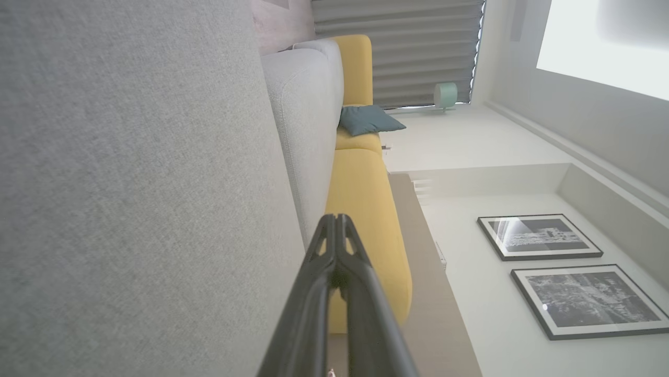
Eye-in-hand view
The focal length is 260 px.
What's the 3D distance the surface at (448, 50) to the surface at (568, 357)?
about 353 cm
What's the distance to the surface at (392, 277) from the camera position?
about 85 cm
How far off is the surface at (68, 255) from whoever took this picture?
about 11 cm
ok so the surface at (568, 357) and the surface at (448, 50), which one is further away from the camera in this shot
the surface at (448, 50)
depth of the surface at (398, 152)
about 243 cm
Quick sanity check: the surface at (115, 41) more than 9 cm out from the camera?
yes
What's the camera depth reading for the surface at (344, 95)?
about 279 cm
